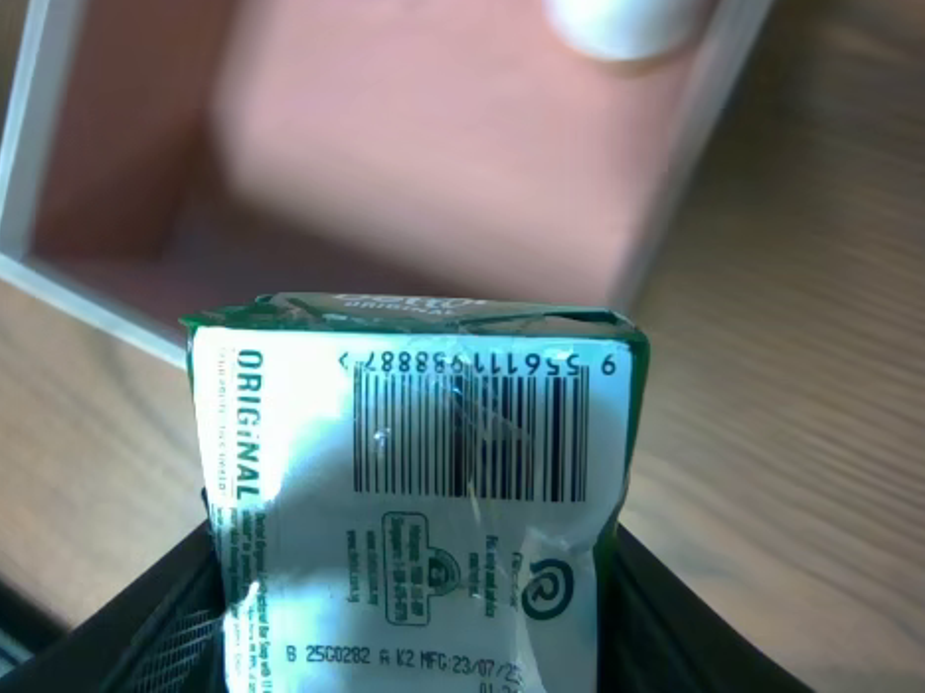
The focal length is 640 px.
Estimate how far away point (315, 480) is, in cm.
7.3
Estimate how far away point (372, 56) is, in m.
0.25
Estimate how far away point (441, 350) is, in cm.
6.9
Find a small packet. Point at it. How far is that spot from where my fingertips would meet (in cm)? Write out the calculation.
Where the fingertips would meet: at (407, 570), depth: about 9.5 cm
Small packet: at (418, 423), depth: about 7.1 cm
Ahead = object depth - fingertip depth = 7.1 - 9.5 = -2.4 cm
Right of the fingertips: about 0.1 cm
Down from the fingertips: about -2.5 cm
Distance = sqrt(ahead^2 + right^2 + down^2) = sqrt((-2.4)^2 + 0.1^2 + (-2.5)^2) = 3.5 cm
